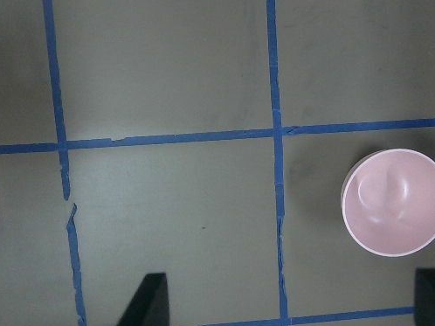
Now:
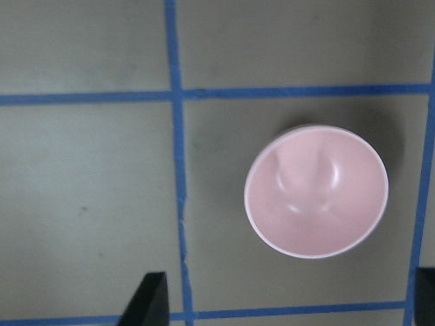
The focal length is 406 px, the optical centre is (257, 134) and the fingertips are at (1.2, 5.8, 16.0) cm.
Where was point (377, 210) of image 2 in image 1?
out of view
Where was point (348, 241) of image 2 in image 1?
[422, 241]
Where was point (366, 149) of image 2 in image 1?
[430, 165]
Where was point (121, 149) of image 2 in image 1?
[235, 176]
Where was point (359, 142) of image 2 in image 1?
[424, 160]
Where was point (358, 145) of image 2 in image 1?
[423, 162]
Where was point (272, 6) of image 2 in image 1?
[348, 63]
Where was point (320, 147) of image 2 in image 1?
[389, 168]
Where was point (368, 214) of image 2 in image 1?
out of view
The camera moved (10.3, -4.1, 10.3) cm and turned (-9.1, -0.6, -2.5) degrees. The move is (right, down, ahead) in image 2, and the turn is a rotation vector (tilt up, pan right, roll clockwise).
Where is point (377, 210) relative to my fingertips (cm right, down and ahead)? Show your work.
Match in image 1: out of view, so can't triangulate
Depth by eye ~ 34.8 cm
Right of the camera = (x - centre x) * depth / focal length = (377 - 257) * 34.8 / 406 = 10.3 cm
Down from the camera = (y - centre y) * depth / focal length = (210 - 134) * 34.8 / 406 = 6.5 cm
Offset = (right, down, depth) - fingertips = (10.3, 6.5, 34.8) - (1.2, 5.8, 16.0) = (9.1, 0.7, 18.8) cm
Between the fingers? no
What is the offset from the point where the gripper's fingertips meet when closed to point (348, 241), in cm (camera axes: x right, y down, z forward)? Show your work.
Match in image 1: (422, 241)
Lens distortion: small
Corrected for the turn = (422, 241) rotated by (9.1, 0.6, 2.5) degrees = (419, 182)
Shift in x = 419 - 348 = 71 px
Pixels from centre = 419 - 257 = 162 px
Depth = (focal length * move right - pixels from centre * move ahead) / shift = (406 * 10.3 - 162 * 10.3) / 71 = (4181.8 - 1668.6) / 71 = 2513.2 / 71 = 35.4 cm
Right of the camera = (x - centre x) * depth / focal length = (348 - 257) * 35.4 / 406 = 7.9 cm
Down from the camera = (y - centre y) * depth / focal length = (241 - 134) * 35.4 / 406 = 9.3 cm
Offset = (right, down, depth) - fingertips = (7.9, 9.3, 35.4) - (1.2, 5.8, 16.0) = (6.7, 3.5, 19.4) cm
Between the fingers? no
